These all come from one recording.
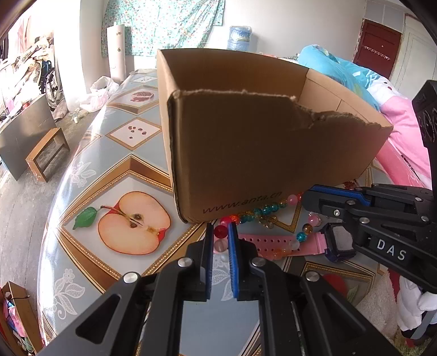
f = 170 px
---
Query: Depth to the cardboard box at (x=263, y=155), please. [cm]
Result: 10.4
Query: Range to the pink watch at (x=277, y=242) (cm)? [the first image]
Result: 14.1
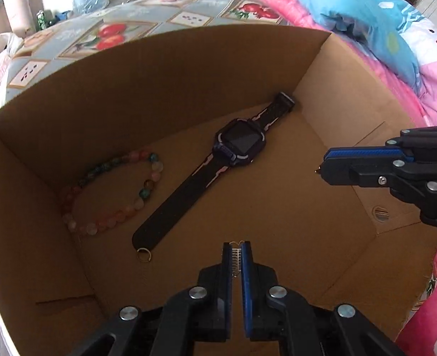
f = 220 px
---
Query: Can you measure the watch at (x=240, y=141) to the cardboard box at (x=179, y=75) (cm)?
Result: 8.4
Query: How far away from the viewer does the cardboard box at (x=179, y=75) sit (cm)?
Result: 14.6
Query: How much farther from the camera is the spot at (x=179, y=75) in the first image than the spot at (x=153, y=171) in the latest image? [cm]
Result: 4.8
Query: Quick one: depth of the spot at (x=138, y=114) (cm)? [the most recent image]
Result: 15.7
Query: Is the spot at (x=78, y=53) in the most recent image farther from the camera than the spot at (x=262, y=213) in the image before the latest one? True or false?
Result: true
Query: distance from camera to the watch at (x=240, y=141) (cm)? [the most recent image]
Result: 20.1
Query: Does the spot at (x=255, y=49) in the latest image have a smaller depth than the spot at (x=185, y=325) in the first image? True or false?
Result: false
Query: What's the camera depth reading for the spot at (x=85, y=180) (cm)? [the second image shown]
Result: 16.9
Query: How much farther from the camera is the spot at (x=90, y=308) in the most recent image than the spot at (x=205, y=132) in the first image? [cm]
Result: 3.8
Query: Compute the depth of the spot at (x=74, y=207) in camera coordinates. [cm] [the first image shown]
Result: 13.3
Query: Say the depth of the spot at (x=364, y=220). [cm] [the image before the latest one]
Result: 9.8
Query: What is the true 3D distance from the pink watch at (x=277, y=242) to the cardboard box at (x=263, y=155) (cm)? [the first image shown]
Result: 8.4
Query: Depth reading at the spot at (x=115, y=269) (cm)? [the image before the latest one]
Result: 10.7
